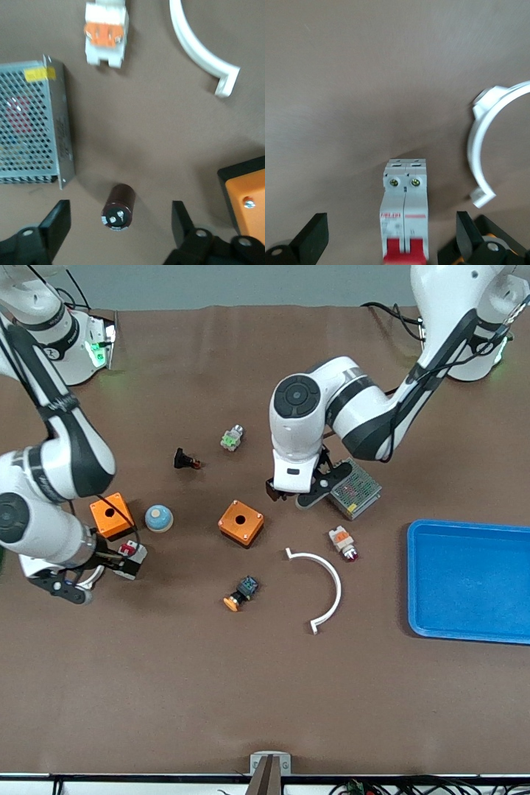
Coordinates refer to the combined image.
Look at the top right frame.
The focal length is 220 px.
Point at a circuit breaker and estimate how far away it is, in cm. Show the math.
Location: (404, 214)
Edges: (379, 215), (428, 214)
Size in the image = √((428 - 379)² + (215 - 214)²) = 49 px
True size ≈ 3.6 cm
Depth = focal length × true size / size in the image = 220 × 3.6 / 49 = 16.2 cm
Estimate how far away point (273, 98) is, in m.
0.211
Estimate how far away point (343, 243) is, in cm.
25.1
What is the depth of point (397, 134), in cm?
21.4
